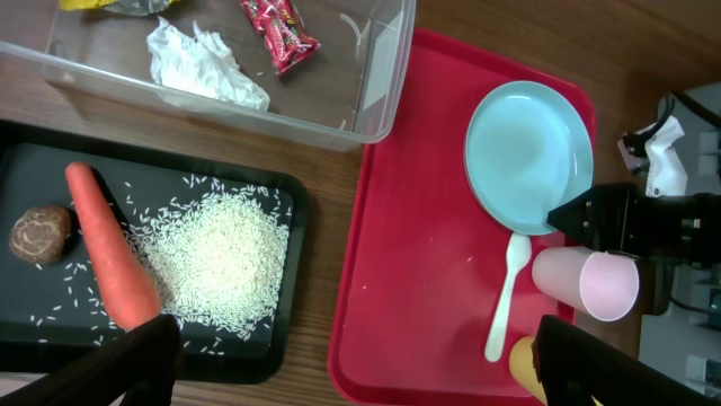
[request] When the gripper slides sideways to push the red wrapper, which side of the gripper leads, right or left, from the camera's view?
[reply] left
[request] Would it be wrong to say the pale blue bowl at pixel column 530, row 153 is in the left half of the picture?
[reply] yes
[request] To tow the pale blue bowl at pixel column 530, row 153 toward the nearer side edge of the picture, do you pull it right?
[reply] yes
